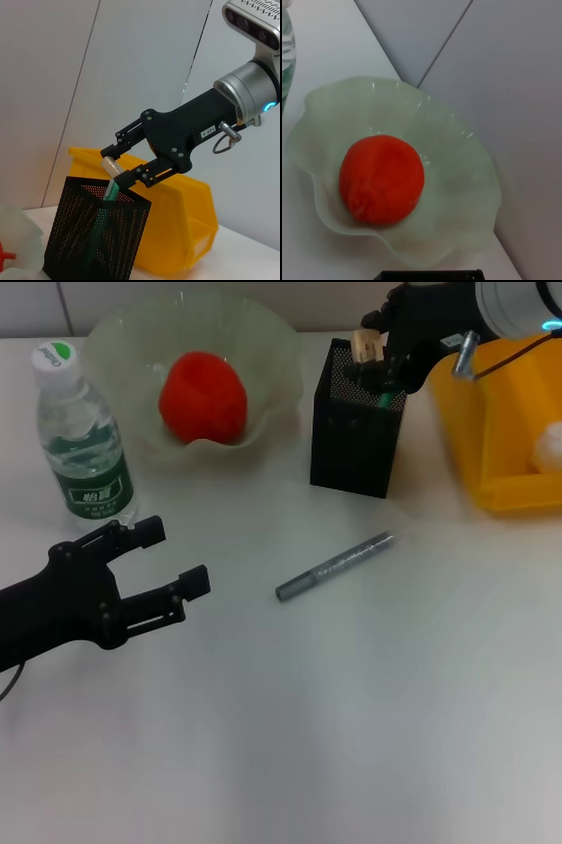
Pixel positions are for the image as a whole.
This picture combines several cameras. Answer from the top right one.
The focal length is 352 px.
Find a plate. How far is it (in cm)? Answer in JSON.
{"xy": [453, 152], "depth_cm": 39.9}
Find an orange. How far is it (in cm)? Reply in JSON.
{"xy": [382, 178], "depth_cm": 30.7}
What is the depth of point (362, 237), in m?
0.33
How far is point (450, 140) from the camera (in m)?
0.40
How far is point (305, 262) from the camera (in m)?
0.30
